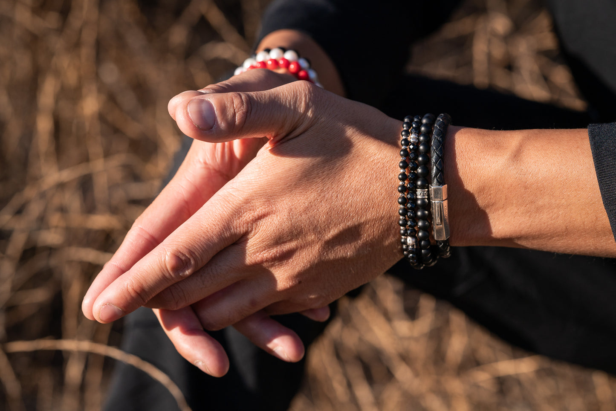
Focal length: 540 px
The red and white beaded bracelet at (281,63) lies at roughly 0.295 metres from the camera.
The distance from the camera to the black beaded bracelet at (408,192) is 0.240 metres.
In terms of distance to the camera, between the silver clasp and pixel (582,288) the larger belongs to pixel (582,288).
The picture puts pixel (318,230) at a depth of 0.252 metres.
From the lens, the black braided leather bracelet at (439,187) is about 0.235 metres away.
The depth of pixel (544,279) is 0.324 metres.
